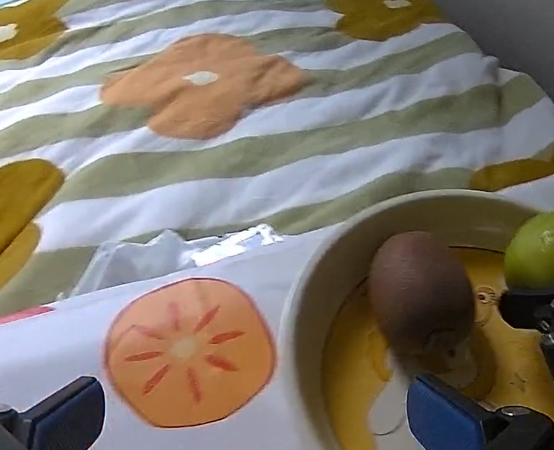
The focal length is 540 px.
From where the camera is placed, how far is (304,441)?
189 mm

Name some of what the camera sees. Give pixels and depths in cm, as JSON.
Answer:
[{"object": "cream bowl", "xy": [308, 281], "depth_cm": 24.2}, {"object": "flowered quilt", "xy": [121, 108], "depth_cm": 71.9}, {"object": "brown kiwi", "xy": [420, 292], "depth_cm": 23.4}]

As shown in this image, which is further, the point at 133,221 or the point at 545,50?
the point at 545,50

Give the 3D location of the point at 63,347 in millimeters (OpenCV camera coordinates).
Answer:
(-109, 62, 255)

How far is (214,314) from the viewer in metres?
0.272

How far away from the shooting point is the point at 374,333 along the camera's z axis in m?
0.257

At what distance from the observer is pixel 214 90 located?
2.462 ft

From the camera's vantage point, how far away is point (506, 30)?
97.8 cm

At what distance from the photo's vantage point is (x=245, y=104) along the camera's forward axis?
0.733m

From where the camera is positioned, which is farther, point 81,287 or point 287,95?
point 287,95

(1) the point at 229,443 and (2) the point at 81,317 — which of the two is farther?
(2) the point at 81,317

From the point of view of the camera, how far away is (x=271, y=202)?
601mm

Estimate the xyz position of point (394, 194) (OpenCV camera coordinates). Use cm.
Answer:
(13.0, -3.5, 58.8)

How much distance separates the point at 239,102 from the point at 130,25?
1.079ft

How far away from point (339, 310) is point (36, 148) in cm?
55.1

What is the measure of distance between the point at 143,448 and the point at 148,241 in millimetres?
340

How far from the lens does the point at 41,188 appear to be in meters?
0.607

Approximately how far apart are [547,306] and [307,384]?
105 millimetres
